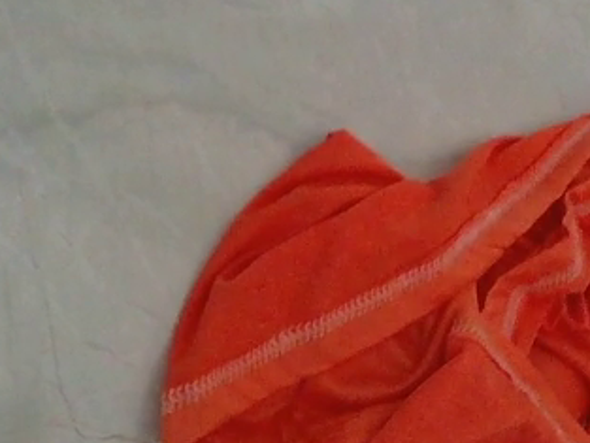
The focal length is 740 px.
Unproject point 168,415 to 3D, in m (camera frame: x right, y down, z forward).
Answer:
(-0.040, 0.062, 0.240)

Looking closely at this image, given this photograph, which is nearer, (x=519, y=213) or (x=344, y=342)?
(x=344, y=342)

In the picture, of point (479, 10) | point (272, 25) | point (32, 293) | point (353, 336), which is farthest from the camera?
point (479, 10)

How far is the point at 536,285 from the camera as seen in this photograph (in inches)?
12.13

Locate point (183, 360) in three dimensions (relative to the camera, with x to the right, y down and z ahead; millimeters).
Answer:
(-36, 46, 248)

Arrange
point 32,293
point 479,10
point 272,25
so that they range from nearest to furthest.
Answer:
1. point 32,293
2. point 272,25
3. point 479,10

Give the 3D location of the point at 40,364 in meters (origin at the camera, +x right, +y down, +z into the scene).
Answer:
(-0.077, 0.044, 0.232)

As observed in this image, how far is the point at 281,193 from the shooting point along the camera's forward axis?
0.282 metres

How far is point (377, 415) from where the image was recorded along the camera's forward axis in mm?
264

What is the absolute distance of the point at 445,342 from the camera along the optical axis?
27.4 centimetres

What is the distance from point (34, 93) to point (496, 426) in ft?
0.664

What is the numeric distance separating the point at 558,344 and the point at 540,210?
0.198 feet

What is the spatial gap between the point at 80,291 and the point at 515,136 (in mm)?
213

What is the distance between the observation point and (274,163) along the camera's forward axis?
28.6cm

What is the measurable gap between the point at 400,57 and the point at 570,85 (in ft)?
0.378

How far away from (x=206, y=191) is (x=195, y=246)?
0.021 meters

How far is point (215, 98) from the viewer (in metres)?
0.279

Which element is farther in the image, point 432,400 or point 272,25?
point 272,25

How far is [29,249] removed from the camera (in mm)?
237

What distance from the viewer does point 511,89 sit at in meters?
0.362

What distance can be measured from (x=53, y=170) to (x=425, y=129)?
0.161 metres

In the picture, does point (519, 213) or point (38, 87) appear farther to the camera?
point (519, 213)

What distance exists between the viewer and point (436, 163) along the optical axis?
1.077ft
